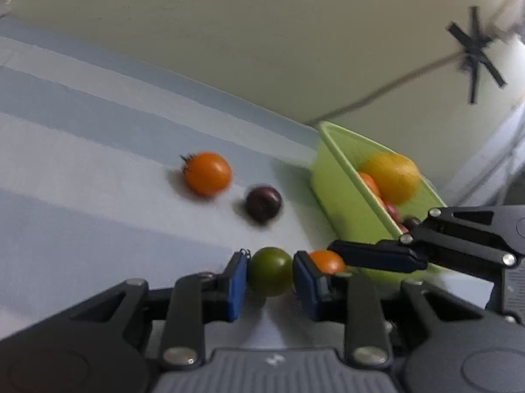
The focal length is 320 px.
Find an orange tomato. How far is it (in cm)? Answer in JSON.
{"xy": [205, 170], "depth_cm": 19.7}
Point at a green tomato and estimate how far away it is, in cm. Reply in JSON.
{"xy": [270, 267], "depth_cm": 15.0}
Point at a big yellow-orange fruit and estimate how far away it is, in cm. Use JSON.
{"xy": [395, 174], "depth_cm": 31.0}
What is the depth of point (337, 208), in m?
0.262
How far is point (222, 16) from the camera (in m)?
0.317
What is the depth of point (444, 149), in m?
0.591
